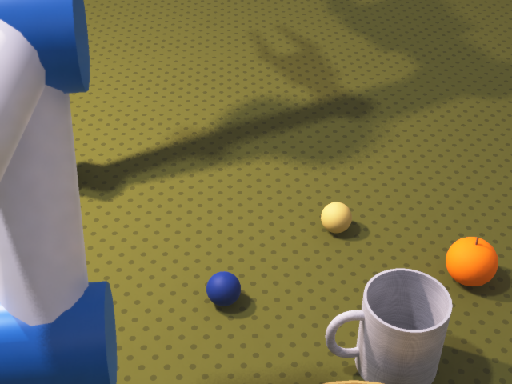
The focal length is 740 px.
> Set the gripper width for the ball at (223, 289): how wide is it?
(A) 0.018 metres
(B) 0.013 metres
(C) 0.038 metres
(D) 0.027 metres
(C)
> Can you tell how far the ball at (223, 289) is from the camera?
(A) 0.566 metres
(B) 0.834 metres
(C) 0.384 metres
(B)
